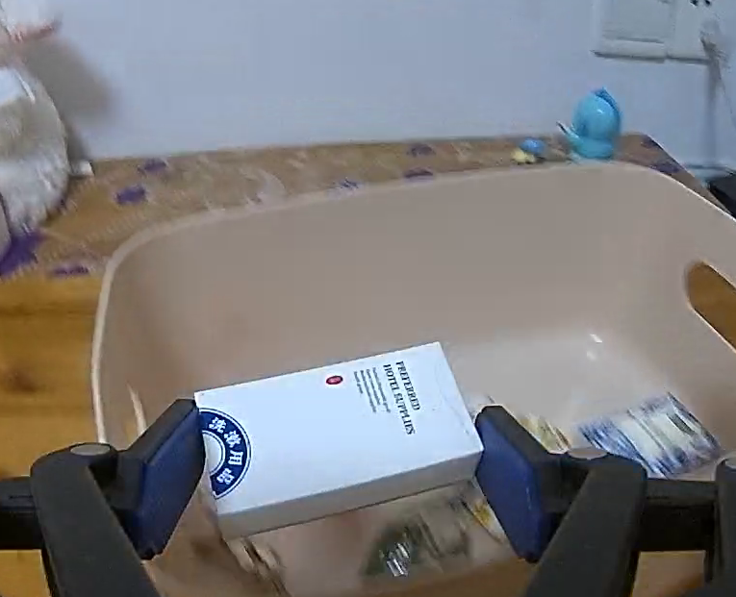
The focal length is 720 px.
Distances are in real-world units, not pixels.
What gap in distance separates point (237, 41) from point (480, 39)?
0.741ft

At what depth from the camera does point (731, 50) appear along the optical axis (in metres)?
0.677

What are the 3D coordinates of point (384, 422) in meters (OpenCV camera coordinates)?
(0.004, 0.026, 0.150)

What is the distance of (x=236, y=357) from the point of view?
0.361 m

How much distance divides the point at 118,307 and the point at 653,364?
293 millimetres

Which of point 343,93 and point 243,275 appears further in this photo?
point 343,93

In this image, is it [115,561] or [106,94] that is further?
[106,94]

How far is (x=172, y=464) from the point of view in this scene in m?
0.124

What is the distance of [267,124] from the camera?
0.654 m

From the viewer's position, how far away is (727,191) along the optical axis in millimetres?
690

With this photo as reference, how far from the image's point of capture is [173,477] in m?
0.123

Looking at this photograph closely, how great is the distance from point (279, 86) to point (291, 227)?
34.2 cm

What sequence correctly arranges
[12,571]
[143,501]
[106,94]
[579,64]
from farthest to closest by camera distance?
[579,64] > [106,94] > [12,571] > [143,501]

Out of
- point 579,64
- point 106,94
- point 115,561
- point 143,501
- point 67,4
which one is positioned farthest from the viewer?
point 579,64

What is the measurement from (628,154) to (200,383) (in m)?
0.500

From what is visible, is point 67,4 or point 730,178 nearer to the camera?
point 67,4

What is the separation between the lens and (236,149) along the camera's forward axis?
65.9cm

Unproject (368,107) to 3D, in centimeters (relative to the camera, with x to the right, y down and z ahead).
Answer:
(0.1, -18.0, 66.0)

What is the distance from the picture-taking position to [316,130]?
0.665 metres

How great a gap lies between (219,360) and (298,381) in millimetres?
211

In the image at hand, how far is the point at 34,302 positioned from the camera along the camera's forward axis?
460mm

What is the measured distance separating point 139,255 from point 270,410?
17.5cm

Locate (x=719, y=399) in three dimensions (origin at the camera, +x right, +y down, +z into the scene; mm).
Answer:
(186, 56, 346)
